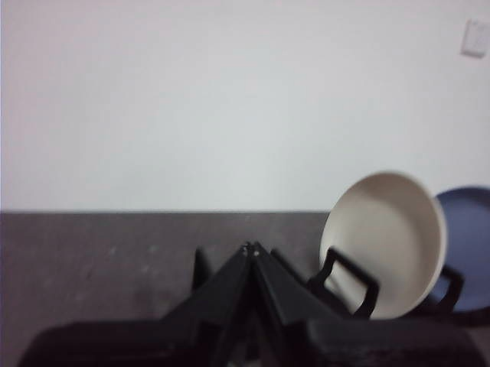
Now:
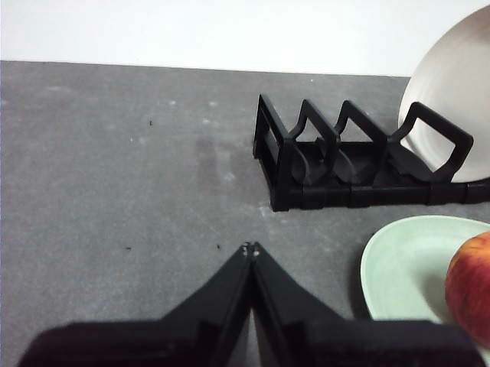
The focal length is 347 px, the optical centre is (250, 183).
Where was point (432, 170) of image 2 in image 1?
[352, 312]
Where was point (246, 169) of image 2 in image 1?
hidden
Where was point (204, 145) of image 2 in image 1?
[144, 295]
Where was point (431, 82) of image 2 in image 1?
[342, 229]
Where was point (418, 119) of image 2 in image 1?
[336, 260]
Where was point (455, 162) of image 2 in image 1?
[369, 304]
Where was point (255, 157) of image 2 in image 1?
hidden
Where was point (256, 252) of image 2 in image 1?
on the gripper
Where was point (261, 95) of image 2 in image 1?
[198, 248]
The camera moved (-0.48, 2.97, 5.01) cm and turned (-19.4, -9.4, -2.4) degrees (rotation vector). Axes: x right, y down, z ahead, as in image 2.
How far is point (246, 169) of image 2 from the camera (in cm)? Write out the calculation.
In image 1: hidden, so can't triangulate
Estimated depth ≈ 40.2 cm
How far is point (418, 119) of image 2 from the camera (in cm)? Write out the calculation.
In image 1: (336, 260)
Lens distortion: small
With the camera's turn undone = (336, 260) rotated by (19.4, 9.4, 2.4) degrees = (397, 147)
Parallax in y = 147 - 119 = 28 px
Pixels from centre = 147 - 183 = -36 px
Depth = (focal length × move down - pixels from centre × move ahead) / parallax = (347 × 2.97 - (-36) × 5.01) / 28 = (1030.59 - (-180.36)) / 28 = 1210.95 / 28 = 43.2 cm
